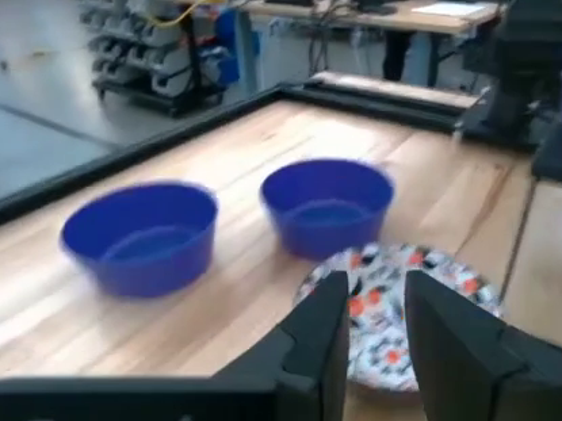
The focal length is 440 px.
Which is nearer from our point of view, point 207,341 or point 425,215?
point 207,341

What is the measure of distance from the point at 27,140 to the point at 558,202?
320.0 cm

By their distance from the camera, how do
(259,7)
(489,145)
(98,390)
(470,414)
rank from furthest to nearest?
(259,7)
(489,145)
(470,414)
(98,390)

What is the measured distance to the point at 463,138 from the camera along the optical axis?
1.842 ft

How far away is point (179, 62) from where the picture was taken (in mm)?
3099

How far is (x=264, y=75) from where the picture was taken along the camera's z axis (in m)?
3.21

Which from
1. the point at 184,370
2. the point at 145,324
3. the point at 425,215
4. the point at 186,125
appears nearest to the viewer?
the point at 184,370

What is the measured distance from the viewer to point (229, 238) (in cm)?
41.4

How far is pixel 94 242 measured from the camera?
0.39m

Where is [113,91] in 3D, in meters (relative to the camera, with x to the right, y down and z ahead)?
(-1.236, -0.890, 3.478)

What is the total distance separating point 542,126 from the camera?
0.53m

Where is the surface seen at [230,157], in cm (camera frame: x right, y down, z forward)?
(-6.0, -6.6, 56.2)

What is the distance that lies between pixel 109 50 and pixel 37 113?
2.237 ft

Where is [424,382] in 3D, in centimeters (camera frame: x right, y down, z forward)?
(2.9, 3.5, 8.4)

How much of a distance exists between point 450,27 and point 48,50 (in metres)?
4.26

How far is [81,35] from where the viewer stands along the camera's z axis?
4.74 meters

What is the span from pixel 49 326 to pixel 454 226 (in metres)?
0.34

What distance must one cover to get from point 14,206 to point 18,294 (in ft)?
0.44

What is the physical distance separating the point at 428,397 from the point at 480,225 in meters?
0.36

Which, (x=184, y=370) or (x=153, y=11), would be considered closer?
(x=184, y=370)

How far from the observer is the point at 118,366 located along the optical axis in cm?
30.0

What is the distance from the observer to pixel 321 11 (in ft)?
6.43
